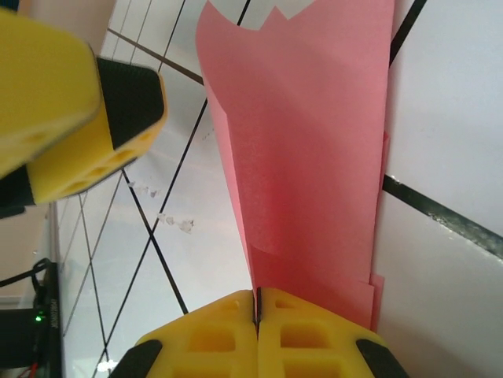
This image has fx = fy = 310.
Q: in the gripper's frame, how should the end effector translate to align with the paper located at (295,87)? Tell me briefly.
Jog 14 millimetres to the right and 56 millimetres up.

